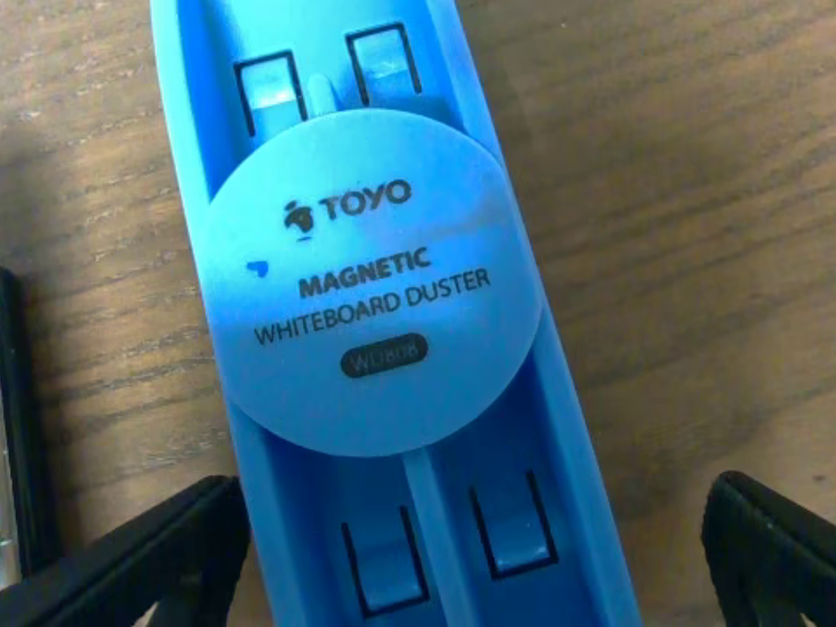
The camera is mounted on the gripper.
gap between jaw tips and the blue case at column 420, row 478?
1.6 cm.
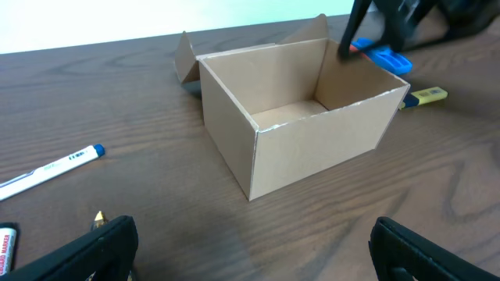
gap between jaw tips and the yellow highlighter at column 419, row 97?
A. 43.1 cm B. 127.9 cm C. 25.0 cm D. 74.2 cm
A.
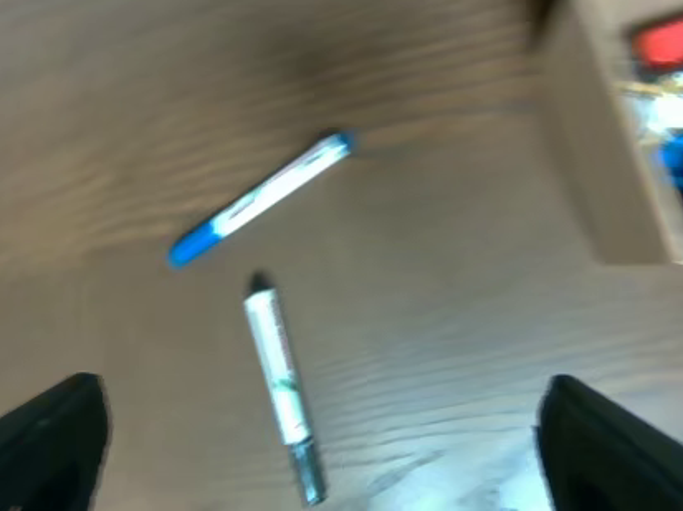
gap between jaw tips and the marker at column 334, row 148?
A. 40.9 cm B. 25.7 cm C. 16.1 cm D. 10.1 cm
B.
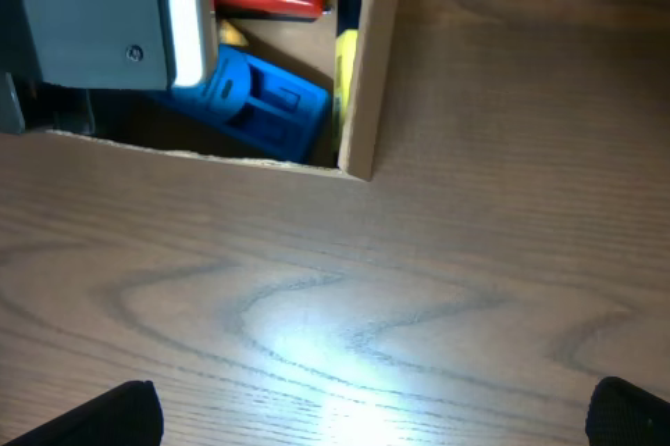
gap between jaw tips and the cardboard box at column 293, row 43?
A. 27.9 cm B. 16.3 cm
A.
